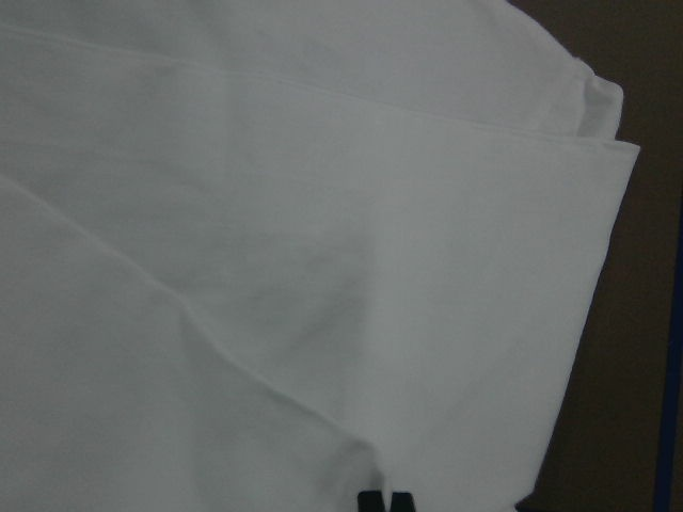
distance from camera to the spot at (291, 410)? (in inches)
Approximately 7.3 in.
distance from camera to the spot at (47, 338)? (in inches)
Approximately 6.6 in.
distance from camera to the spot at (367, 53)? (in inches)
Approximately 8.8 in.
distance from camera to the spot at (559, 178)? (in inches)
Approximately 9.7 in.
